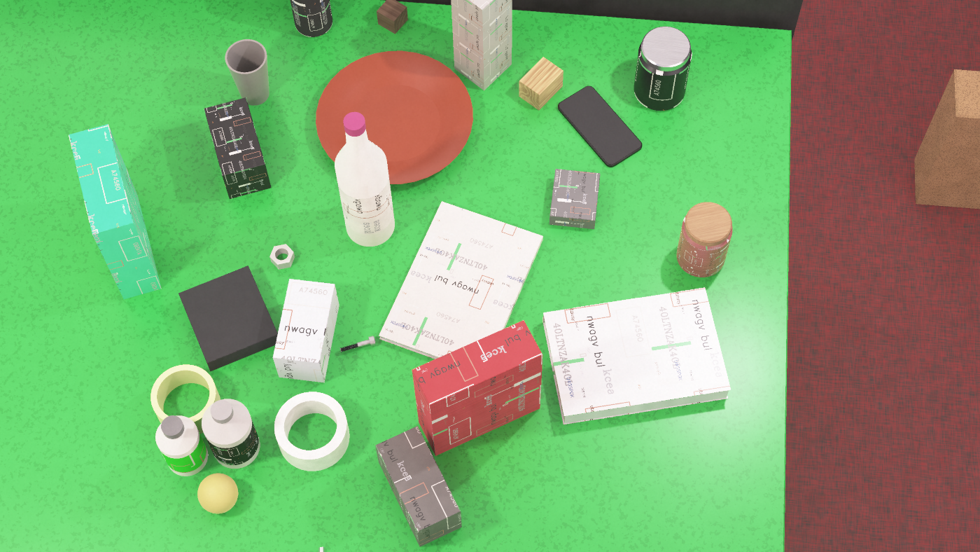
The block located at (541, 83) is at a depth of 8 feet.
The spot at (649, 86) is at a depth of 8 feet.
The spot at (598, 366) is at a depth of 8 feet.
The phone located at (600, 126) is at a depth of 8 feet.
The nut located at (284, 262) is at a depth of 8 feet.
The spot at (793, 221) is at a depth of 11 feet.
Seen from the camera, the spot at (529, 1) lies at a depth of 9 feet.
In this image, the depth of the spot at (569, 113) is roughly 8 feet.
